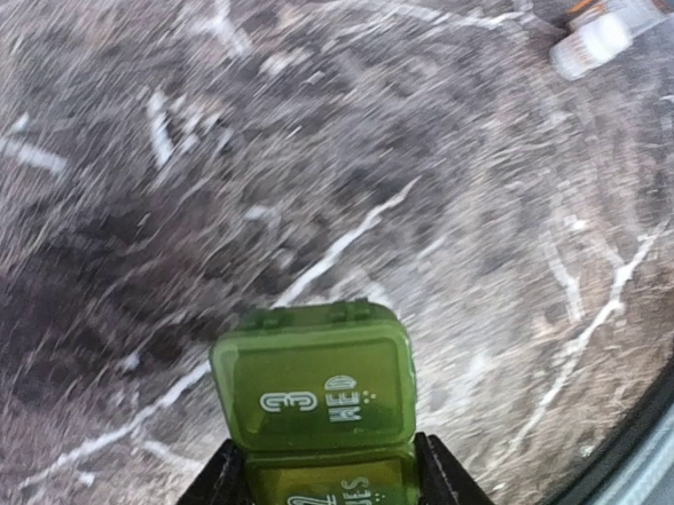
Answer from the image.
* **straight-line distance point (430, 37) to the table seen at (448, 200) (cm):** 11
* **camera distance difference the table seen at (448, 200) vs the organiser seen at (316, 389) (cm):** 14
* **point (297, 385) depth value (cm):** 7
